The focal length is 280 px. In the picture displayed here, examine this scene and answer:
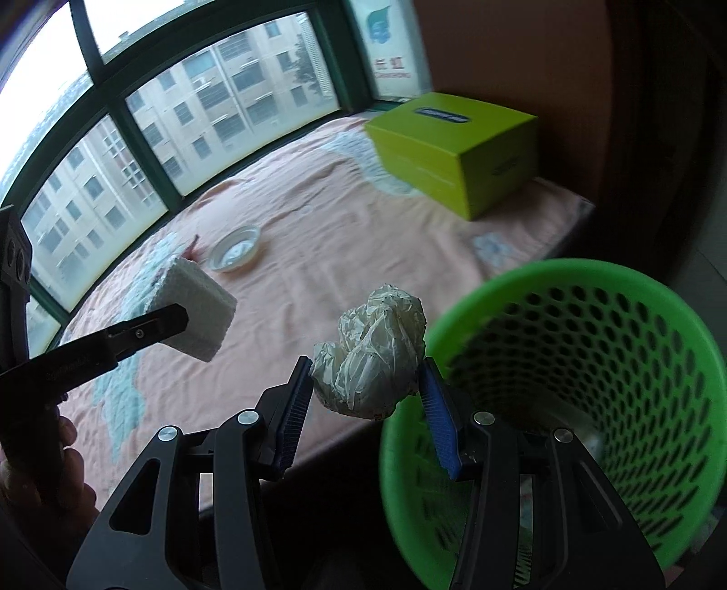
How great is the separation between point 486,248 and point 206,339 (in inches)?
10.40

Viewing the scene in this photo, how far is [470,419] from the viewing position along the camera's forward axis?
0.074 meters

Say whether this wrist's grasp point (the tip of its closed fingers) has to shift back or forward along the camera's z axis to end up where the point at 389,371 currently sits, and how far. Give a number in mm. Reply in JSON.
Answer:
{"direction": "back", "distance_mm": 27}

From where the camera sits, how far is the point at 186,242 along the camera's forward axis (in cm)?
49.3

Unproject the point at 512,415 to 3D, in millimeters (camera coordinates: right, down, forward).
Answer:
(189, 157, 301)

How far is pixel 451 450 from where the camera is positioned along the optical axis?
0.223 ft

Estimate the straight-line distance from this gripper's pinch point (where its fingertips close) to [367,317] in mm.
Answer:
28

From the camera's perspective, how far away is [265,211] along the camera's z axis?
447 mm

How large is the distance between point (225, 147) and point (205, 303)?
0.708 m

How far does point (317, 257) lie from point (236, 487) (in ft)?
0.967

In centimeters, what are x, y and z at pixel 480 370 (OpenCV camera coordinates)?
(10.7, 7.2, 23.9)

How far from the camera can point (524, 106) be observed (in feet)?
0.853

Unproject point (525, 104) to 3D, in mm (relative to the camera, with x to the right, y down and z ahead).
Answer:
(205, -245, 256)

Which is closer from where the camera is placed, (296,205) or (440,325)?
(440,325)

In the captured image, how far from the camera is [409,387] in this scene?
0.354ft

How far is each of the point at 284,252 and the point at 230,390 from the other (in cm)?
18.9

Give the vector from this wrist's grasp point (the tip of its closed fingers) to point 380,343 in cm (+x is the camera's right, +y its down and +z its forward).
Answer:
(0.5, -1.7, -2.2)

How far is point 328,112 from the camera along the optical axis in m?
0.753

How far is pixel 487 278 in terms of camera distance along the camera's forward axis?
0.238 metres

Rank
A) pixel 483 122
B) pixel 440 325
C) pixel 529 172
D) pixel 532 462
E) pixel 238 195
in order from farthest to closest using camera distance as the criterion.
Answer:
pixel 238 195
pixel 529 172
pixel 483 122
pixel 440 325
pixel 532 462

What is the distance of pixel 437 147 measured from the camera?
0.820ft

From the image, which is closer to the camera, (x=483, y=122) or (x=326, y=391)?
(x=326, y=391)

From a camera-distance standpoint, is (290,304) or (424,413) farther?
(290,304)

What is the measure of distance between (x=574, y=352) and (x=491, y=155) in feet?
0.738

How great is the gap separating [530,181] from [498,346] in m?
0.226

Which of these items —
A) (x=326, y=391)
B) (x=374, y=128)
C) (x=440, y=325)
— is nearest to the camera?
(x=326, y=391)

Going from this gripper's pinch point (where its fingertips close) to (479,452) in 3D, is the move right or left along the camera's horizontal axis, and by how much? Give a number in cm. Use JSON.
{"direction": "right", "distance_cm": 3.0}
